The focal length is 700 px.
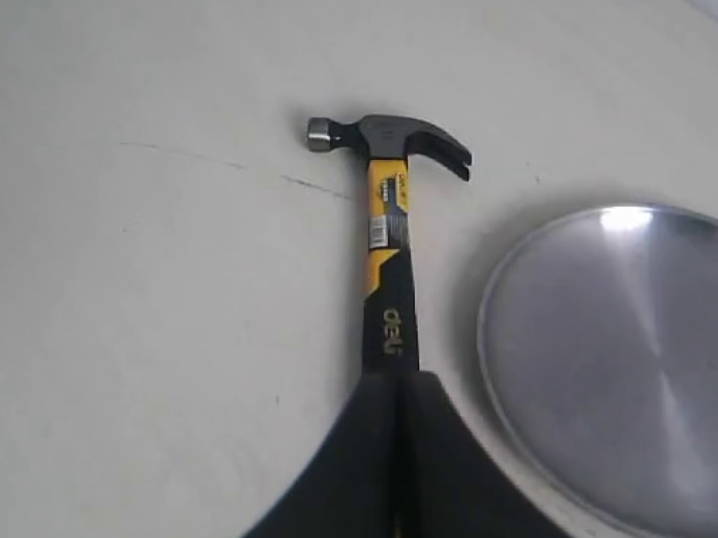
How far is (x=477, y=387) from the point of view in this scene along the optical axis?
0.37 m

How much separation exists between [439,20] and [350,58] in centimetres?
8.3

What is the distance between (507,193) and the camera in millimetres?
445

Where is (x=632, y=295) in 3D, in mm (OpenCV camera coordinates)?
(156, 15, 394)

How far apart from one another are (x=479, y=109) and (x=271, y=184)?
0.517ft

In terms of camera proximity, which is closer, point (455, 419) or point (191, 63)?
point (455, 419)

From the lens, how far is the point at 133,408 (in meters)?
0.37

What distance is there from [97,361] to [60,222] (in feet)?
0.34

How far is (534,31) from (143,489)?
0.42 m

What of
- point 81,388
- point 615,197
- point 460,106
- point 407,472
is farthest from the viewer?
point 460,106

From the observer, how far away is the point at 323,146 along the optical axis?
0.45 meters

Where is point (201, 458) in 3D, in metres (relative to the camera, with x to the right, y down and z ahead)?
(-0.077, 0.093, 0.356)

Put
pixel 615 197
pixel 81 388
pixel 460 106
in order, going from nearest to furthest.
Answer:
pixel 81 388 < pixel 615 197 < pixel 460 106

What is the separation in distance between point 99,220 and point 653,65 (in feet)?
1.33

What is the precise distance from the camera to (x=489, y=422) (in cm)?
36.1

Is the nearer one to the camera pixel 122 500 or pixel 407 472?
pixel 407 472

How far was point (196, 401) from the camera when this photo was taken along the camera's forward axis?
1.221 ft

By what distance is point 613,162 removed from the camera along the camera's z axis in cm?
45.8

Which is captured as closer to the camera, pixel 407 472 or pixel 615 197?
pixel 407 472

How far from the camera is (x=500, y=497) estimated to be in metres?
0.08

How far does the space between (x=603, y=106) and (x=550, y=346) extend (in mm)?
202

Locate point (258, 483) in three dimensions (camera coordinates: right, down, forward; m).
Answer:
(-0.048, 0.103, 0.349)

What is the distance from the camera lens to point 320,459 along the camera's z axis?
0.293 feet
